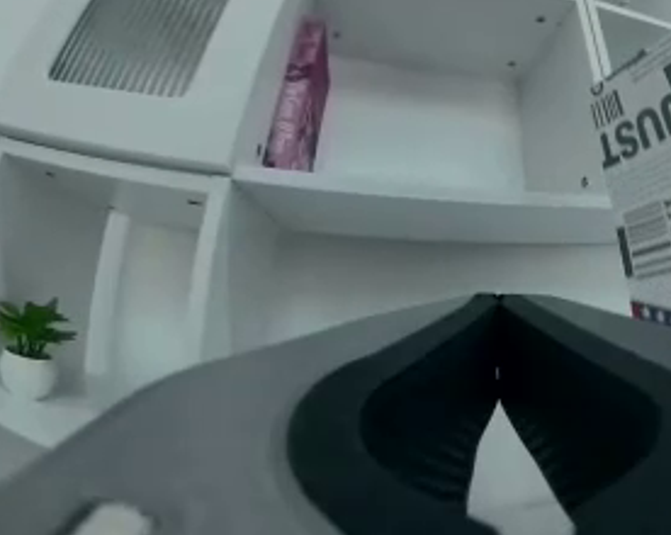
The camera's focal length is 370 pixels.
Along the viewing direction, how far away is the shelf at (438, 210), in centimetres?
36.5

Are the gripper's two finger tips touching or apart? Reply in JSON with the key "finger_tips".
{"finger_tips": "touching"}

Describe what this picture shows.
A gripper is in front of white shelving that holds a pink, box-shaped item and a green plant in a white pot, with a printed item bearing black lettering at the right.

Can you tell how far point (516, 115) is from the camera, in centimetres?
56.7

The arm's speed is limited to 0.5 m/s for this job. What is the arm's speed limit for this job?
The arm's speed limit is 0.5 m/s.

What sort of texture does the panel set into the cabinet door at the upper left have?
It has a ribbed texture of narrow parallel lines.

